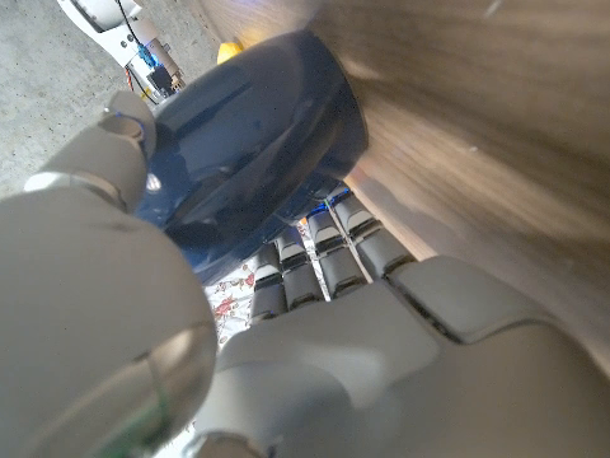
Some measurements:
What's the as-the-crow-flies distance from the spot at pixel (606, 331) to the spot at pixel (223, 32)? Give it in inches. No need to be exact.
19 inches
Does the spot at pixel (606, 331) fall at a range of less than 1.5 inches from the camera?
No
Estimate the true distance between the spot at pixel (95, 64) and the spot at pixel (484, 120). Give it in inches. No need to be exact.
39 inches
